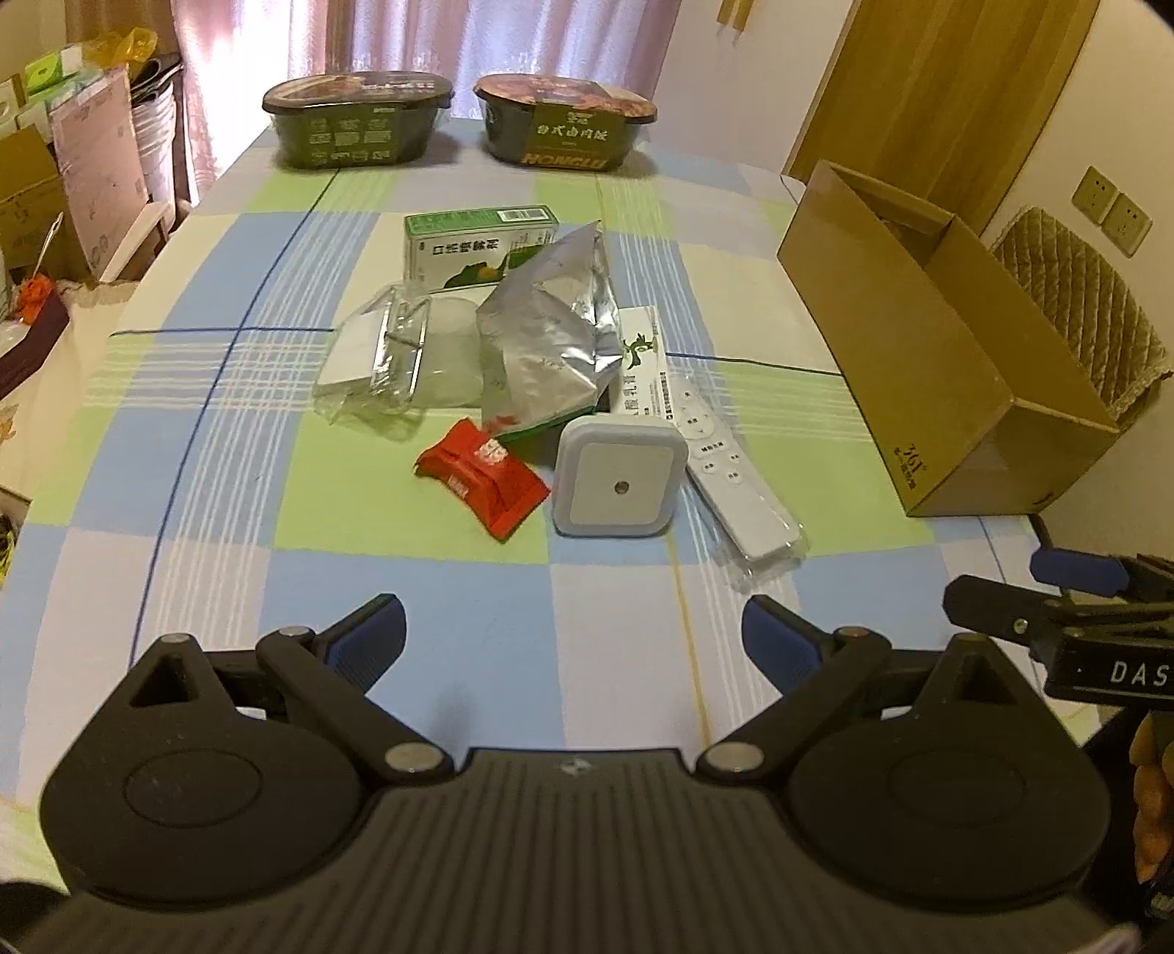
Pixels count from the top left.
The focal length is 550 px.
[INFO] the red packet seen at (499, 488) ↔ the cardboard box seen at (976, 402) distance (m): 0.309
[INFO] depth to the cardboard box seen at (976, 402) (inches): 11.3
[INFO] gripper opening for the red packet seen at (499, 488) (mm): 36
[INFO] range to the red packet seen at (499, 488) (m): 0.290
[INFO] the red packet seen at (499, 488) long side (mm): 63
